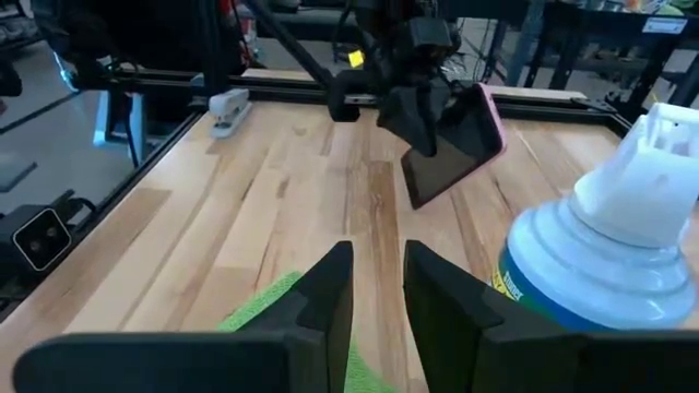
Relative to where the gripper currently aims, the phone lies 4 inches right and 0 inches up.
In the gripper's forward direction, the gap from the tips to the phone measures 9 inches.
